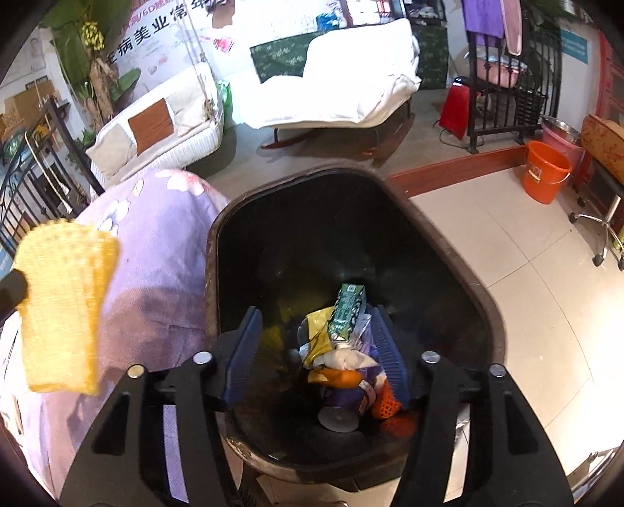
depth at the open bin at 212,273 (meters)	0.205
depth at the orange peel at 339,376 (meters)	0.319
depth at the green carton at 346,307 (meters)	0.402
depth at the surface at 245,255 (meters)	0.293
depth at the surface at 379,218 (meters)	0.274
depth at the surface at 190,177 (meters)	0.321
